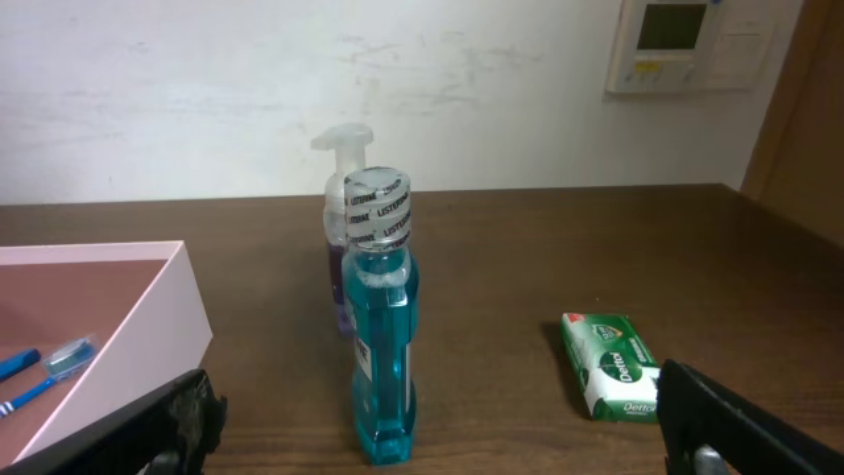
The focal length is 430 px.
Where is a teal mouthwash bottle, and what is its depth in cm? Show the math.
Location: (379, 263)
Edge pixels: (348, 316), (417, 316)
Size in the image = 417 - 348 = 69 px
Actual size: about 3.4 cm
Depth = focal length * actual size / size in the image = 430 * 3.4 / 69 = 21.2 cm
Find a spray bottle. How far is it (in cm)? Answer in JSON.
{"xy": [347, 137], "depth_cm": 56.9}
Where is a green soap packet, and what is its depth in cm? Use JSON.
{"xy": [616, 368], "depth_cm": 28.9}
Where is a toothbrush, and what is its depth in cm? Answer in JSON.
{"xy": [66, 363], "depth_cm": 31.4}
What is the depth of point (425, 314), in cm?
38.7
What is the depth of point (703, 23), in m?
0.57
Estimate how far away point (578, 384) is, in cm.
31.7
